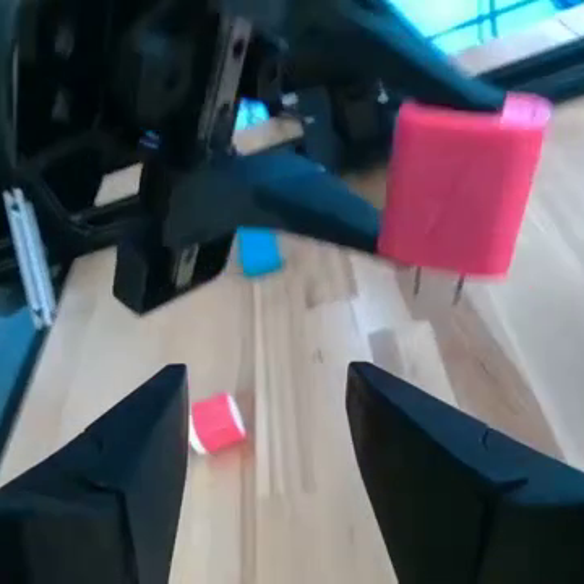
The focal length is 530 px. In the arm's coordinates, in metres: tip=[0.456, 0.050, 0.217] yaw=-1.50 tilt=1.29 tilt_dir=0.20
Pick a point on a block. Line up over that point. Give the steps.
Block: pixel (461, 179)
Going straight down, the gripper lands: below the image
Error right in the image ≈ 0.050 m
Error up in the image ≈ 0.038 m
Image right, in the arm's axes = (cos(yaw), sin(yaw)) = (cos(-1.50), sin(-1.50)) = (0.071, -0.997)
Image up, in the arm's axes = (-sin(yaw), cos(yaw)) = (0.997, 0.071)
Move = error right × image right + error up × image up = 0.050 × (0.071, -0.997) + 0.038 × (0.997, 0.071) = (0.041, -0.047) m
Goal = tip + move = (0.456, 0.050) + (0.041, -0.047) = (0.497, 0.003) m
Length of the move = √(0.041² + (-0.047)²) = 0.062 m
Lined up already (within 0.02 m)? 0.062 ≥ 0.02, so no
